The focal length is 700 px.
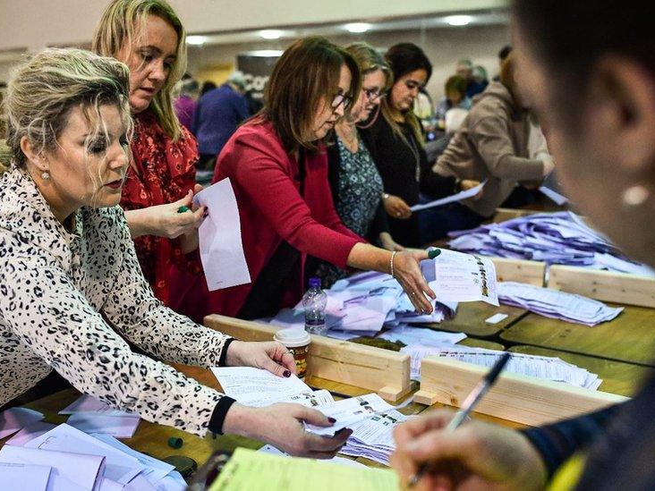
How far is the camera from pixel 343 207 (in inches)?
110

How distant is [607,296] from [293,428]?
181 cm

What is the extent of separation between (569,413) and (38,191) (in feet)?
3.87

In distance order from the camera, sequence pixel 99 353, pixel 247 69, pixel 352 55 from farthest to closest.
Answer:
pixel 247 69
pixel 352 55
pixel 99 353

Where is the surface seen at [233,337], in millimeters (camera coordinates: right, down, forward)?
(-250, 243, 1837)

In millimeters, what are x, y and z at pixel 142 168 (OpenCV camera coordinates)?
(-557, -232, 2083)

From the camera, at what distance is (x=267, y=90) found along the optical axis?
234 cm

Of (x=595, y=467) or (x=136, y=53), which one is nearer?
(x=595, y=467)

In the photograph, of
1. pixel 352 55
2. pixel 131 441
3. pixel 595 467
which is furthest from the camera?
pixel 352 55

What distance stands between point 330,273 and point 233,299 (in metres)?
0.53

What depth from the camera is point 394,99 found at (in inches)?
137

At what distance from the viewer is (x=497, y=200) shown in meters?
3.73

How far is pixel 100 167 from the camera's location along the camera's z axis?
4.48ft

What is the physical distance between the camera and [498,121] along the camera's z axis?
3526 mm

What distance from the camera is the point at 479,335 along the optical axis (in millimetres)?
2172

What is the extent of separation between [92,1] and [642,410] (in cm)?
659

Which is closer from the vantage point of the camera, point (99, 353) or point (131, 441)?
point (99, 353)

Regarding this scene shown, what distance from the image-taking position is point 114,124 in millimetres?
1391

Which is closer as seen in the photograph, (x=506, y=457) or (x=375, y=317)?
(x=506, y=457)

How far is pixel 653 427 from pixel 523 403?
3.88 feet

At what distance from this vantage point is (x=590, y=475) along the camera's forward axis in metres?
0.46

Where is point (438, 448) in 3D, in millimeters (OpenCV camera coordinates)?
(105, 191, 668)

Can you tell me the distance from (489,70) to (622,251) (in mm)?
6160
